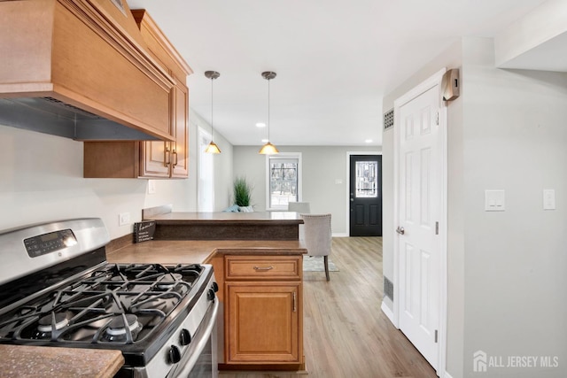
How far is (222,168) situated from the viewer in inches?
212

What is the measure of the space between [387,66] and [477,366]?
7.01ft

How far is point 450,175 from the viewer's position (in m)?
1.79

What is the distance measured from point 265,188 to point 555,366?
18.3 ft

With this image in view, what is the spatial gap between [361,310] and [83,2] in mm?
3065

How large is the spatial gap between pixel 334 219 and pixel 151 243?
5218 millimetres

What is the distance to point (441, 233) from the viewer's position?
6.09 feet

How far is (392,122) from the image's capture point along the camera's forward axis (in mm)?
2670

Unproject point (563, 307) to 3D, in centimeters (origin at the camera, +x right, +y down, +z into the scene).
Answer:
(174, 74, 171)

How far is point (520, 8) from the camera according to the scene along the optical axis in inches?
56.1

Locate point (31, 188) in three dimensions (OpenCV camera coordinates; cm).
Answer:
(-109, 0, 119)

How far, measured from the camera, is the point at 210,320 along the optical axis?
119 cm

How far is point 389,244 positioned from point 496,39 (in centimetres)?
185

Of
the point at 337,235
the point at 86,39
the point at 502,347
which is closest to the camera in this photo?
the point at 86,39

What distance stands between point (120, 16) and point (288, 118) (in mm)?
2910

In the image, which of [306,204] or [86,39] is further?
[306,204]

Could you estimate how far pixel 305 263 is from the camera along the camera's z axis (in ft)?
14.6

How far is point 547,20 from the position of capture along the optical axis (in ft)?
4.51

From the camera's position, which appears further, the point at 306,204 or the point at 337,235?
the point at 337,235

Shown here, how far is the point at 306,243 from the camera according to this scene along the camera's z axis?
376cm

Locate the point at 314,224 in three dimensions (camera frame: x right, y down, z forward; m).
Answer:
(0.43, 0.48, 3.72)

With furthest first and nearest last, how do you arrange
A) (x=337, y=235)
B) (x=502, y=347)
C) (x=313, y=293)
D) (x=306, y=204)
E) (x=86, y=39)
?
(x=337, y=235) → (x=306, y=204) → (x=313, y=293) → (x=502, y=347) → (x=86, y=39)

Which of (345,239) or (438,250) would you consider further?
(345,239)
